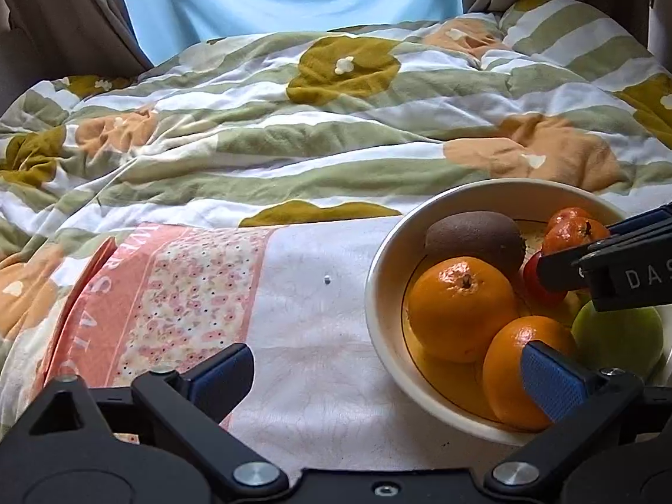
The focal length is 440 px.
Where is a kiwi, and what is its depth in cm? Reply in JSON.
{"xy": [486, 236], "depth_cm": 27.3}
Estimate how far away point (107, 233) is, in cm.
71.4
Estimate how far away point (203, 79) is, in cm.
106.6
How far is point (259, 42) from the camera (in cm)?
102.5
